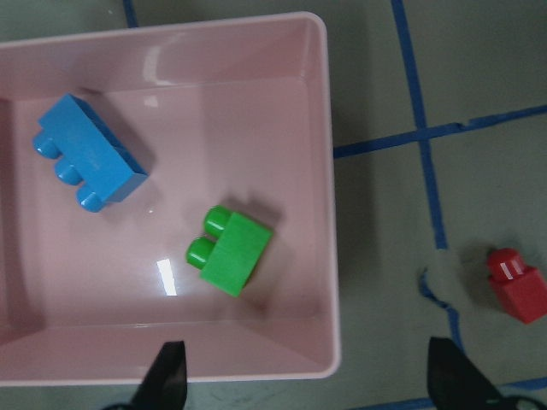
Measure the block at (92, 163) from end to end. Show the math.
Real span ≈ 9.9 cm
Endpoints: (48, 111), (122, 199)
Apparent span = √((122 - 48)² + (199 - 111)²) = 115 px
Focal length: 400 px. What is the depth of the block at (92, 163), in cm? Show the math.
Depth = focal length × real span / apparent span = 400 × 9.9 / 115 = 34.4 cm
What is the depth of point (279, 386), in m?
0.37
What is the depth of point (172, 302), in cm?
36.9
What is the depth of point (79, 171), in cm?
34.1
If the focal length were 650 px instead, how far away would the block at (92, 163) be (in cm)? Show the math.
Depth = focal length × real span / apparent span = 650 × 9.9 / 115 = 56.0 cm
